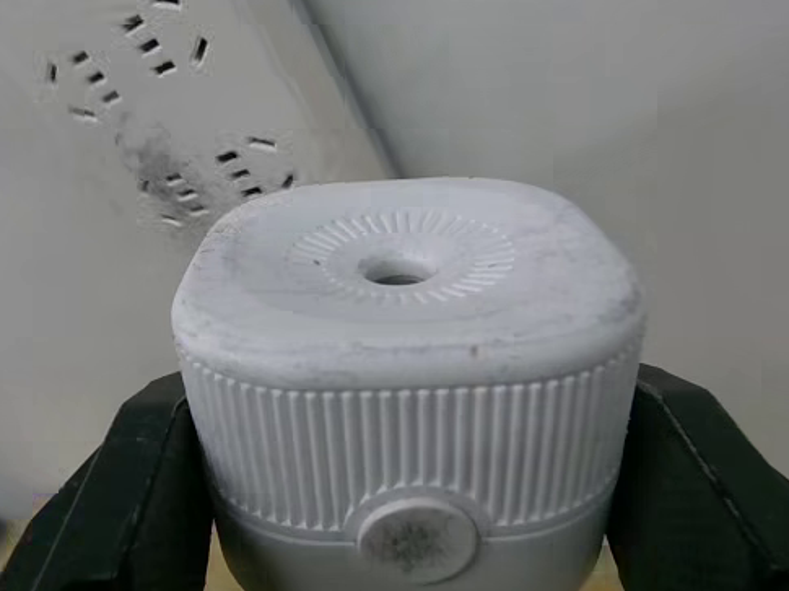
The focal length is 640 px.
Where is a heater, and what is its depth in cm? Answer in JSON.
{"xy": [404, 394], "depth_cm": 6.2}
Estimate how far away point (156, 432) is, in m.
0.07
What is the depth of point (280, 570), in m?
0.08
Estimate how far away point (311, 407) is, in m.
0.06
